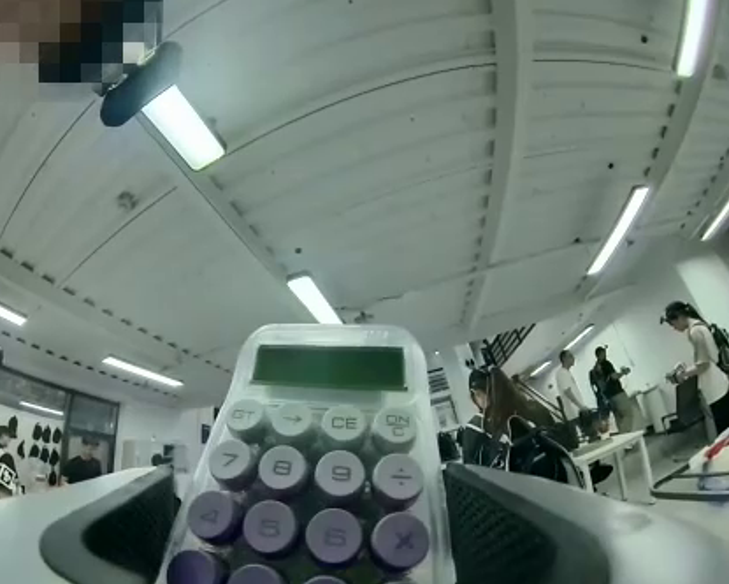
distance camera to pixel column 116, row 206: 4.6 ft
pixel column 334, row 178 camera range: 6.0 ft
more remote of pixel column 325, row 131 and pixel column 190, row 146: pixel column 325, row 131
